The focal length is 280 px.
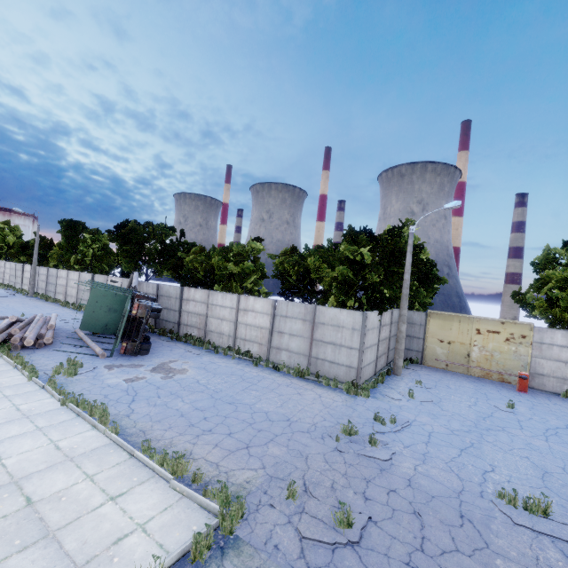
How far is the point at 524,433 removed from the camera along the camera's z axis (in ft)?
35.5

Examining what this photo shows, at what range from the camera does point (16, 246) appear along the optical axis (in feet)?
176

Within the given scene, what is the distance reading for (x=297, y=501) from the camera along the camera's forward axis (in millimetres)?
6230

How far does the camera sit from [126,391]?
1088 cm

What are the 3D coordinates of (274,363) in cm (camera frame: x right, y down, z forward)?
(-55, 470, 1680)

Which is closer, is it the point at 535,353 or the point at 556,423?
the point at 556,423

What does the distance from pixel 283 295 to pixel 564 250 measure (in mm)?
27117

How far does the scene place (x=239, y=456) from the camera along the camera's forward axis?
7.61 metres

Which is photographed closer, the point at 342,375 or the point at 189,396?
the point at 189,396

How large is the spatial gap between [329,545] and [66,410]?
871cm

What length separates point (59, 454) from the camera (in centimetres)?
695

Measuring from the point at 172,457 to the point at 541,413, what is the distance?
16.1m

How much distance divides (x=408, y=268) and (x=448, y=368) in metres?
8.11

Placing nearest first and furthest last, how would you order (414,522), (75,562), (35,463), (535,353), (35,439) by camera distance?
1. (75,562)
2. (414,522)
3. (35,463)
4. (35,439)
5. (535,353)

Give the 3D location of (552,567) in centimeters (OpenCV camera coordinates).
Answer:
(498, 526, 527)

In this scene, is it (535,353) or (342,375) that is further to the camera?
(535,353)

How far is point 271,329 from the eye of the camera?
16969 millimetres

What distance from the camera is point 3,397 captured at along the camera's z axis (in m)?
9.49

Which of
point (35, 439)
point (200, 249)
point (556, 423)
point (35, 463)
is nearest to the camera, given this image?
point (35, 463)

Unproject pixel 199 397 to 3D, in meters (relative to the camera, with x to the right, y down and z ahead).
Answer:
(-3.30, 4.41, 11.07)

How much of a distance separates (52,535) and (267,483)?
13.3 feet

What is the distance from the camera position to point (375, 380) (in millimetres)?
14961

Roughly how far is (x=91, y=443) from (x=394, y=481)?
7.96 m
